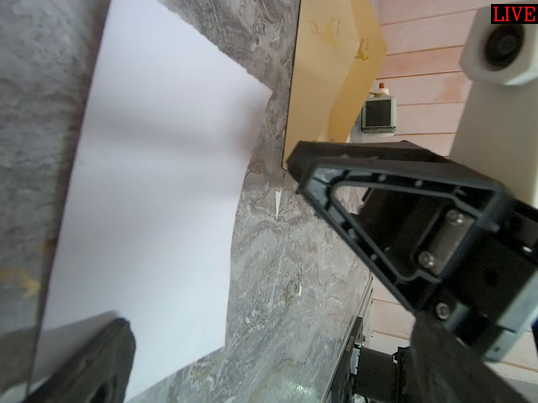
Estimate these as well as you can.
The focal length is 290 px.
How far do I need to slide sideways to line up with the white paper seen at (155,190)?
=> 4.2 cm left
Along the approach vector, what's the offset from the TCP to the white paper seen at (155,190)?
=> Approximately 2.9 cm
